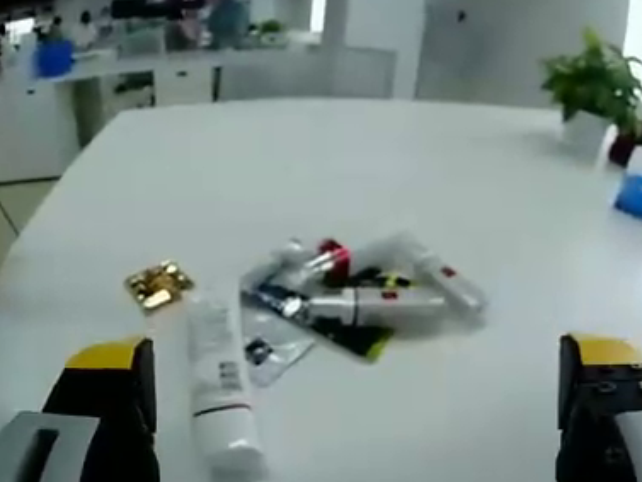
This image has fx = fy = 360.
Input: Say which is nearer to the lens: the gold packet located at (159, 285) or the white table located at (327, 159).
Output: The gold packet
